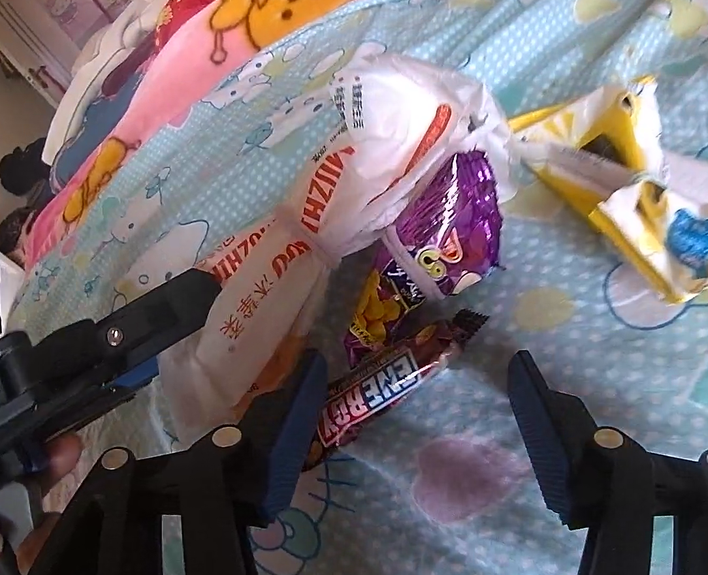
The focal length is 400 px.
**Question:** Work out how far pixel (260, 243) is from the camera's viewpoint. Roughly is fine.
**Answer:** It's about 13 cm away.

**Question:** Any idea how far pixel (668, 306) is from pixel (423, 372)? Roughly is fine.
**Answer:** roughly 8 cm

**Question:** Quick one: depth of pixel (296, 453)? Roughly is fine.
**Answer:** The camera is 9 cm from pixel (296, 453).

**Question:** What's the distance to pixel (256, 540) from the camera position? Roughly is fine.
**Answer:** I'd estimate 13 cm.

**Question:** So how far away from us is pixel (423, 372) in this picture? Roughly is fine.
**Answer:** Approximately 12 cm.

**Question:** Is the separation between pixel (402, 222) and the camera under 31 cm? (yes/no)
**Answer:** yes

